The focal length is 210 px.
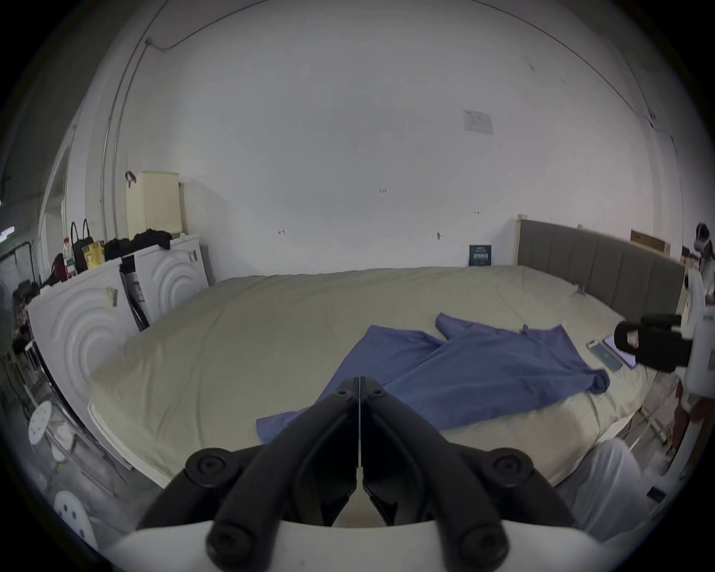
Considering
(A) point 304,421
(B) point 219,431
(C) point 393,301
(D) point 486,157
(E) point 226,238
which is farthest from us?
(E) point 226,238

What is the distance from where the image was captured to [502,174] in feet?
3.533

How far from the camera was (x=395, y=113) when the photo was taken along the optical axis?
39.12 inches

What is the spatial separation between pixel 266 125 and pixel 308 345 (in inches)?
54.01

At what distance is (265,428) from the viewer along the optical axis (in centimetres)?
30.1

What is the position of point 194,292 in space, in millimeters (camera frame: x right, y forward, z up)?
(-1053, 1106, -37)

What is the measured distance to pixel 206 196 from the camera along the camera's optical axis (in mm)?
1176

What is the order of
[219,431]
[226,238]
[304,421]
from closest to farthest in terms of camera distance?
[304,421] < [219,431] < [226,238]

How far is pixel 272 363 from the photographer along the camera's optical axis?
483 mm

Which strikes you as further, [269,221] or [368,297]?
[269,221]

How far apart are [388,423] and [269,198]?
140.3 cm

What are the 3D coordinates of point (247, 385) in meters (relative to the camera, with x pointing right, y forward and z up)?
(-0.251, 0.407, -0.224)

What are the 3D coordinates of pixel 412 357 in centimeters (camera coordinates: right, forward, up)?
(12.9, 46.9, -16.5)

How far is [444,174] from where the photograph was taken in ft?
3.657

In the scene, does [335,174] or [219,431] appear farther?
[335,174]

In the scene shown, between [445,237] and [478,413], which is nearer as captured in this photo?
[478,413]

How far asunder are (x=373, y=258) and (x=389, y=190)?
16.75 inches

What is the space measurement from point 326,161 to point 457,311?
1.083m

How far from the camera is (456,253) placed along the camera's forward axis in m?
1.280

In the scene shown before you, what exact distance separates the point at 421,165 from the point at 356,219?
52.7 centimetres

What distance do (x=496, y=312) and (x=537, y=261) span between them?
0.713 m

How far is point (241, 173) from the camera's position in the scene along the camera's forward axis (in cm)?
113.3

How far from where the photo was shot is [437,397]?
350 millimetres
